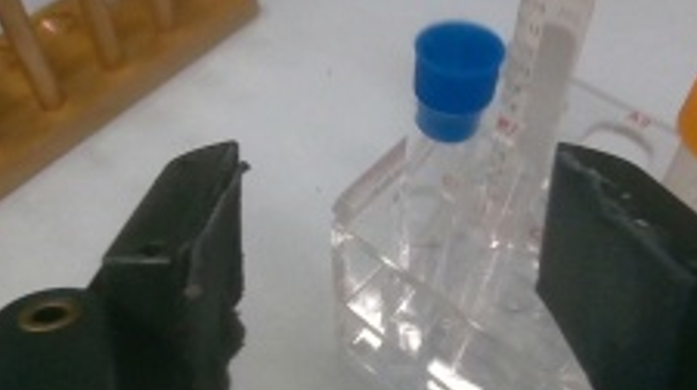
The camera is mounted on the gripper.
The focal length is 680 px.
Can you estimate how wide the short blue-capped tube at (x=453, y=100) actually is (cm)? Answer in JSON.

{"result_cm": 1.4}

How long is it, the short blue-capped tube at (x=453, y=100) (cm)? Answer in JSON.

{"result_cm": 2.2}

